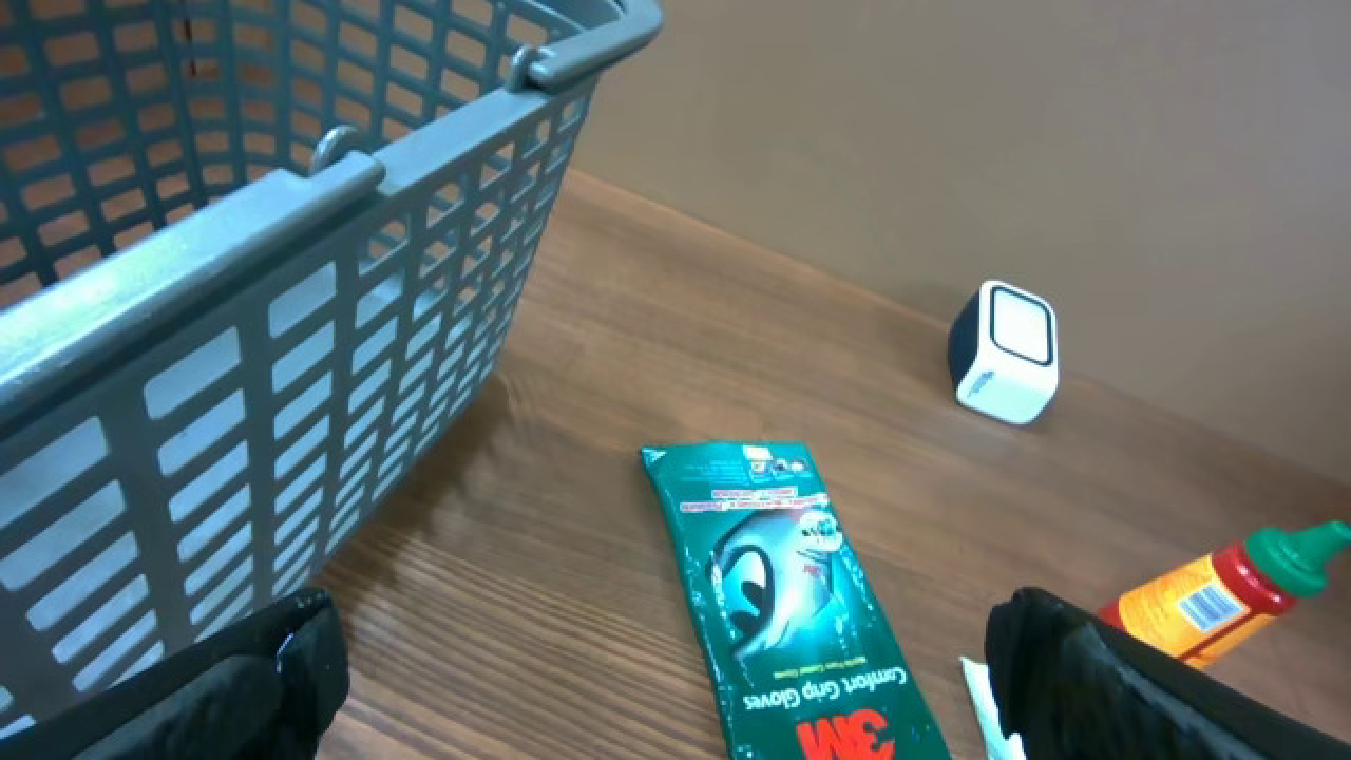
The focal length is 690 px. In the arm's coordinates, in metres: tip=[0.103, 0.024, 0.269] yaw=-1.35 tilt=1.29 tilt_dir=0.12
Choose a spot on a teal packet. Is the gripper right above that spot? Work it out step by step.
Teal packet: at (809, 674)
Going straight down, the gripper lands: below the image
Gap right in the image ≈ 0.173 m
Gap up in the image ≈ 0.129 m
Image right, in the arm's axes = (cos(yaw), sin(yaw)) = (cos(-1.35), sin(-1.35)) = (0.219, -0.976)
Image up, in the arm's axes = (-sin(yaw), cos(yaw)) = (0.976, 0.219)
Move = gap right × image right + gap up × image up = 0.173 × (0.219, -0.976) + 0.129 × (0.976, 0.219) = (0.164, -0.141) m
Goal = tip + move = (0.103, 0.024) + (0.164, -0.141) = (0.267, -0.117) m
Distance to move = √(0.164² + (-0.141)²) = 0.216 m
Lined up (within 0.02 m)? 0.216 ≥ 0.02, so no
